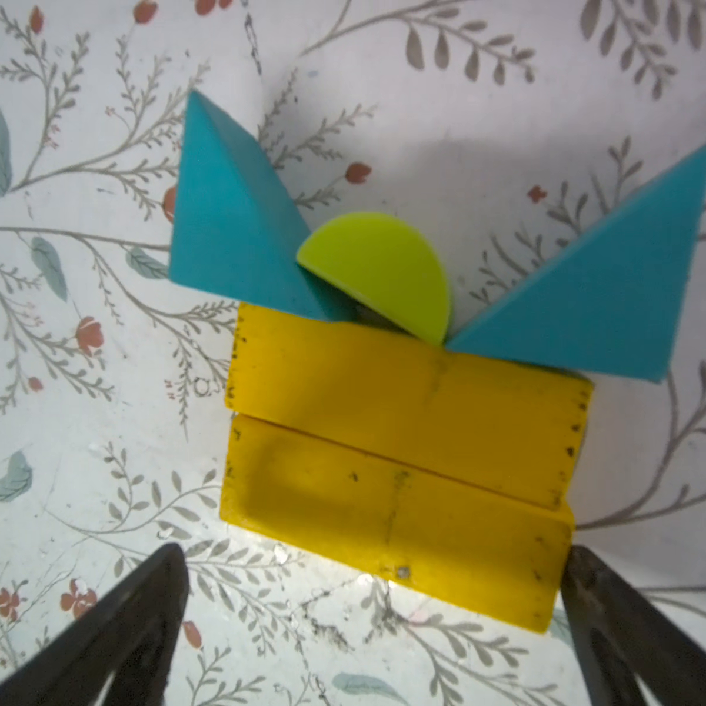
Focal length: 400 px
**The half-disc: how do the jaws need to move on all three axes to get there, in centimetres? Just the number. Use signs: + is right and down and forward.**
[+0.1, -6.3, +1.8]

